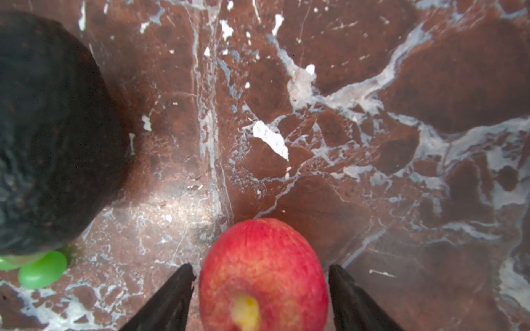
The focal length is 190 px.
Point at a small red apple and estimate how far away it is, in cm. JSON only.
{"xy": [280, 294], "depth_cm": 6.9}
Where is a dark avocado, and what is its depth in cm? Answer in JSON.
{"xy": [61, 137], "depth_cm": 7.0}
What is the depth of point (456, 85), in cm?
10.3
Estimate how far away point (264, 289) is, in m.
0.07
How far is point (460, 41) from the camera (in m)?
0.10
